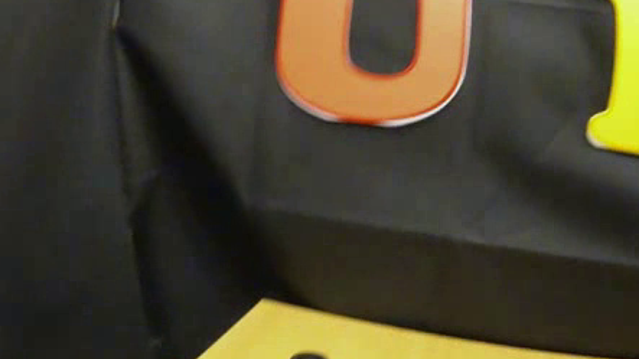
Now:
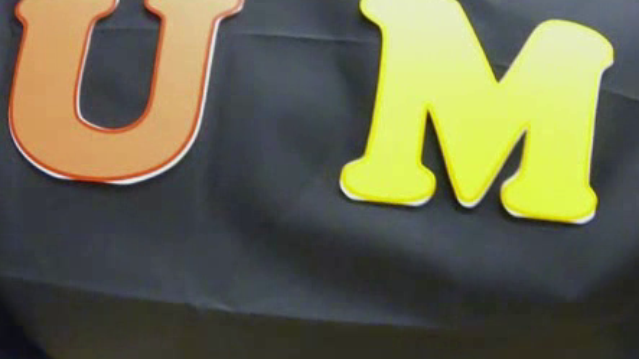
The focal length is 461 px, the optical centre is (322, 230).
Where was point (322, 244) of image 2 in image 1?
[569, 186]
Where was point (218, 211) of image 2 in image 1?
[478, 152]
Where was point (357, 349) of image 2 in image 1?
[594, 290]
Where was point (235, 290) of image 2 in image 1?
[494, 224]
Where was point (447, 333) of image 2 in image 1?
out of view
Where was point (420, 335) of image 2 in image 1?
out of view
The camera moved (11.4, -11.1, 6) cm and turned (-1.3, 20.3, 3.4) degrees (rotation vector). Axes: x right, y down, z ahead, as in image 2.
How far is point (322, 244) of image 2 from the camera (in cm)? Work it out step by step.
Match in image 1: (569, 186)
Lens distortion: too large to triangulate
Depth by eye ~ 53.9 cm
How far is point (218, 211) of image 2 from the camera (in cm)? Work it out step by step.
Match in image 1: (478, 152)
Lens distortion: too large to triangulate
Depth by eye ~ 52.9 cm
